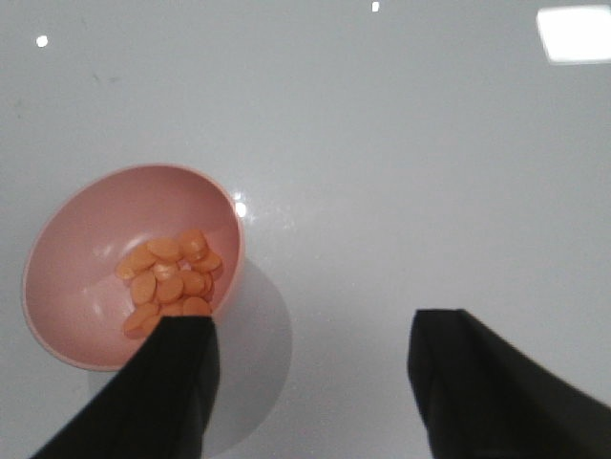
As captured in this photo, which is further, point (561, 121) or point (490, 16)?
point (490, 16)

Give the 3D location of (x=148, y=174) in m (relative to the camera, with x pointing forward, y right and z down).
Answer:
(0.325, -0.106, -0.030)

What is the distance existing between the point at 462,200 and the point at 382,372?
0.461ft

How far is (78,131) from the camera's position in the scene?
1.406 feet

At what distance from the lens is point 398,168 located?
371 mm

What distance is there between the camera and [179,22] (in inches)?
19.46

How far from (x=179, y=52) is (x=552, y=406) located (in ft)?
1.545

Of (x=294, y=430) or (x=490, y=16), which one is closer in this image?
(x=294, y=430)

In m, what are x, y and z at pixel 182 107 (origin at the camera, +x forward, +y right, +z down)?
(0.430, -0.109, -0.101)

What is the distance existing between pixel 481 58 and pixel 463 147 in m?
0.102

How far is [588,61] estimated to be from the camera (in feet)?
1.330

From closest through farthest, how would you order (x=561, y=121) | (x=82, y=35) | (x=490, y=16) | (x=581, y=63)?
(x=561, y=121) → (x=581, y=63) → (x=490, y=16) → (x=82, y=35)

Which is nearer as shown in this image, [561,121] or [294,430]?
[294,430]

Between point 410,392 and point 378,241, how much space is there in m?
0.104

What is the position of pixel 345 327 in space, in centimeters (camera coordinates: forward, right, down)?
(31.2, 2.8, 7.2)

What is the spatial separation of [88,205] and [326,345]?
184 mm

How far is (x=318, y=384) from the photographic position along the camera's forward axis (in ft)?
0.972

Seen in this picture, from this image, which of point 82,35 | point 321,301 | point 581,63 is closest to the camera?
point 321,301

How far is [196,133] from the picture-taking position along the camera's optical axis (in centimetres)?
41.2

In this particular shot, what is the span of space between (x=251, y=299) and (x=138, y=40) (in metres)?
0.315

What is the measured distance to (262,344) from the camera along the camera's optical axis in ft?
1.024

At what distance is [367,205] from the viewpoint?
0.357 meters

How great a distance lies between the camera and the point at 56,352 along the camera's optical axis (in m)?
0.261
